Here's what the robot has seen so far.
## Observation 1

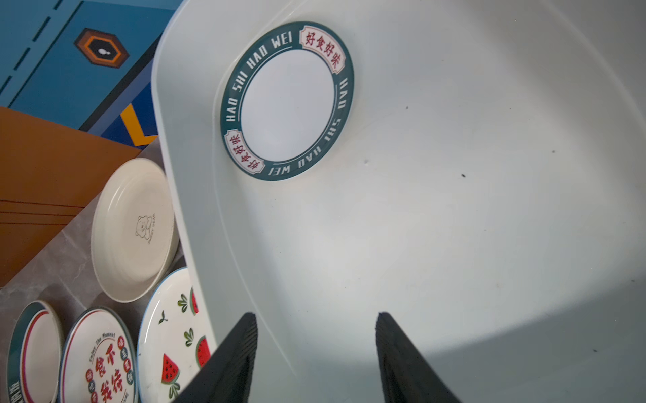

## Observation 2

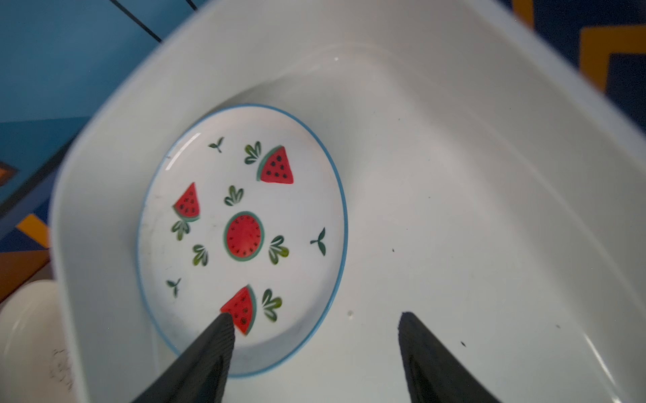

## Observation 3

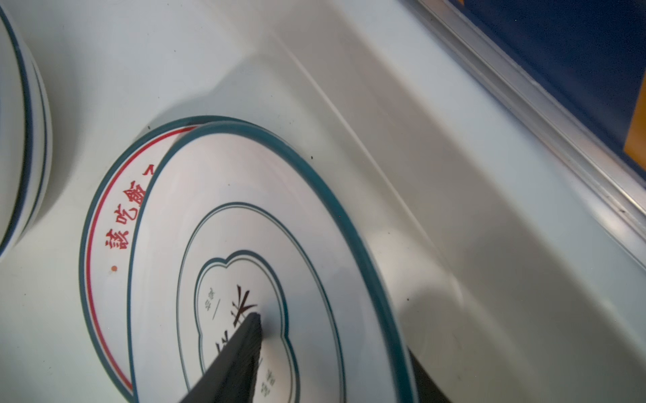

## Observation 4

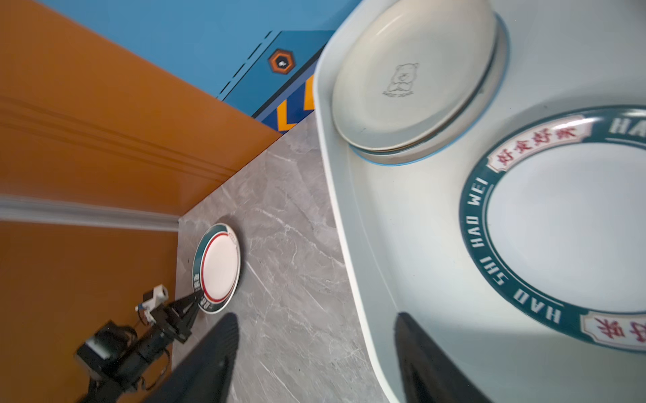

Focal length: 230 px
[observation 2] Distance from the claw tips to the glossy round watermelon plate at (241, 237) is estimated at twelve centimetres.
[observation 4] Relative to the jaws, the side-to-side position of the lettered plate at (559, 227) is twenty-three centimetres to the right.
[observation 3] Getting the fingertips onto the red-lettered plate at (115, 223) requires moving thirteen centimetres to the left, zero centimetres up and seven centimetres forward.
